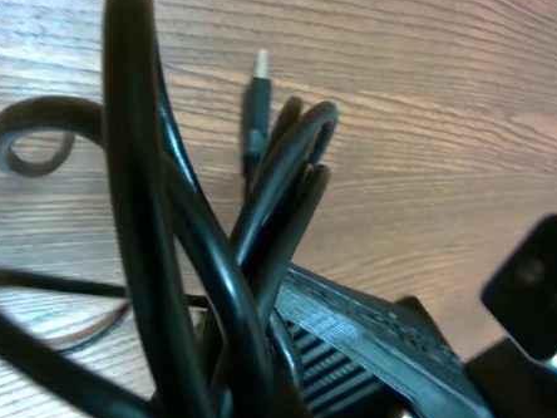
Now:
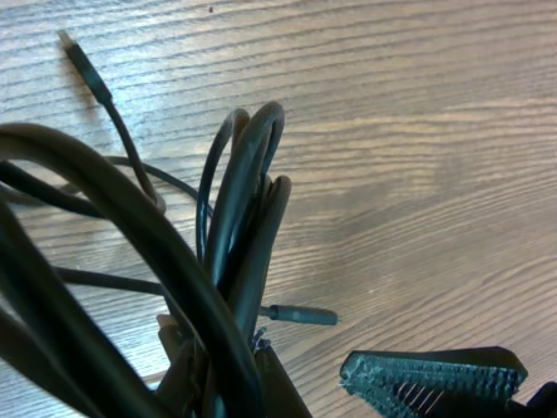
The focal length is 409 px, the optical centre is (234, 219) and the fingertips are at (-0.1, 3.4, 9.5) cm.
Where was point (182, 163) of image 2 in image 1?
[77, 77]
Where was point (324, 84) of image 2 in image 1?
[249, 33]
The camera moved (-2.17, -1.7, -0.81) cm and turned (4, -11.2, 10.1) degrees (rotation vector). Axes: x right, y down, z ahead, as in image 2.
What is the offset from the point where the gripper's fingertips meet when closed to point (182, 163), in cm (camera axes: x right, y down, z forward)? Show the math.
In image 1: (77, 77)
Lens distortion: small
With the camera's turn undone = (77, 77) rotated by (-4, 11.2, -10.1) degrees = (147, 136)
Shift in x = 147 − 182 = -35 px
Pixels from centre = 147 − 234 = -87 px
Depth = (focal length × move right − pixels from centre × move ahead) ÷ shift = (409 × (-2.17) − (-87) × (-0.81)) ÷ (-35) = (-887.53 − 70.47) ÷ (-35) = -958 ÷ (-35) = 27.4 cm
Right of the camera = (x − centre x) × depth ÷ focal length = (182 − 234) × 27.4 ÷ 409 = -3.5 cm
Down from the camera = (y − centre y) × depth ÷ focal length = (163 − 219) × 27.4 ÷ 409 = -3.8 cm
From the fingertips = (right, down, depth) − fingertips = (-3.5, -3.8, 27.4) − (-0.1, 3.4, 9.5) = (-3.4, -7.2, 17.9) cm
Is that point where the fingertips would close? no
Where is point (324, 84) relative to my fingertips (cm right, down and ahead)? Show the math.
In image 1: (249, 33)
Lens distortion: small
With the camera's turn undone = (249, 33) rotated by (-4, 11.2, -10.1) degrees = (298, 57)
Shift in y = 57 − 84 = -27 px
Pixels from centre = 57 − 219 = -162 px
Depth = (focal length × move down − pixels from centre × move ahead) ÷ shift = (409 × (-1.7) − (-162) × (-0.81)) ÷ (-27) = (-695.3 − 131.22) ÷ (-27) = -826.52 ÷ (-27) = 30.6 cm
Right of the camera = (x − centre x) × depth ÷ focal length = (324 − 234) × 30.6 ÷ 409 = 6.7 cm
Down from the camera = (y − centre y) × depth ÷ focal length = (84 − 219) × 30.6 ÷ 409 = -10.1 cm
From the fingertips = (right, down, depth) − fingertips = (6.7, -10.1, 30.6) − (-0.1, 3.4, 9.5) = (6.8, -13.5, 21.1) cm
Is that point where the fingertips would close? no
